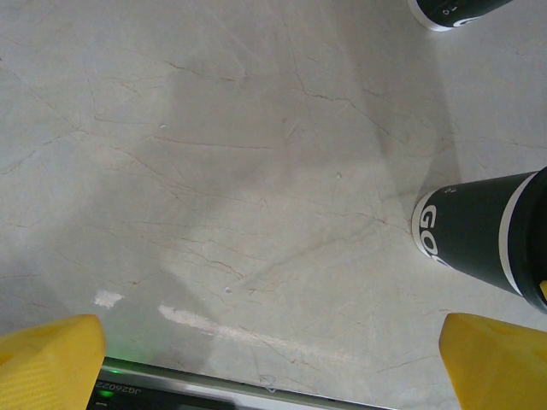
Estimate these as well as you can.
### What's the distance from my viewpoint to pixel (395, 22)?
0.272 m

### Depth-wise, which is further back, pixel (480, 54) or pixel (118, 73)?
pixel (480, 54)

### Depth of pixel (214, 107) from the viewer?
0.245 m

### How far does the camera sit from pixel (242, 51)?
0.248 m

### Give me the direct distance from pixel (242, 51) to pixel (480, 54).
0.209 m

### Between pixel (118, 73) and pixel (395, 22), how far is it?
0.220 m

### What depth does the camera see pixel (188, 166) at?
0.243 m

